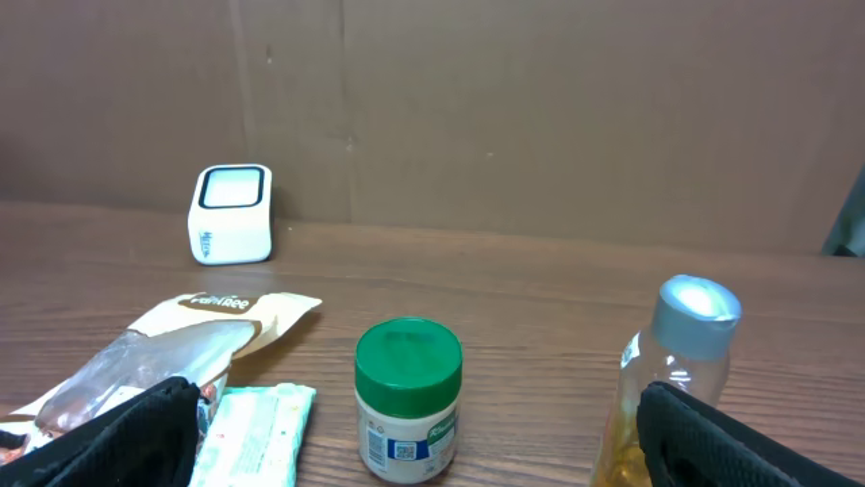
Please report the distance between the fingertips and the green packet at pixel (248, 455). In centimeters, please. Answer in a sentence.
The distance separating the green packet at pixel (248, 455) from the fingertips is 22.2 cm.

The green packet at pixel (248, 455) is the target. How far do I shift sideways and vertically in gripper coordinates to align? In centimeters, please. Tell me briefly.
You'd move 11.0 cm left and 15.6 cm down.

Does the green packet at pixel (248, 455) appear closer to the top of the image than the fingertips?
No.

